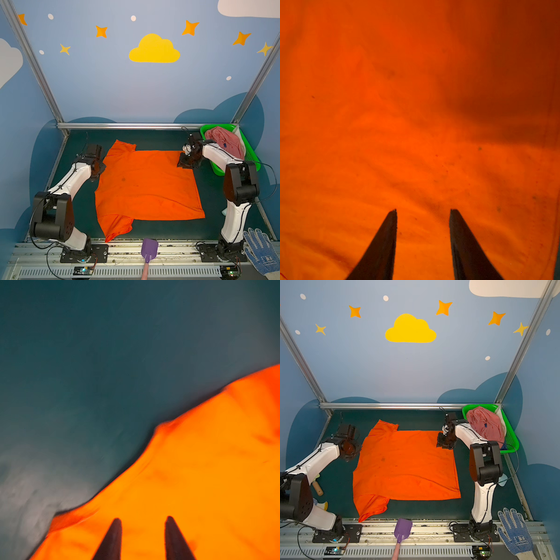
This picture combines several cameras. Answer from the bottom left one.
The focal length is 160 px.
Operator: Tell the distance of the fingers tips to the shirt at 224,473.
Robot: 6.5 in.
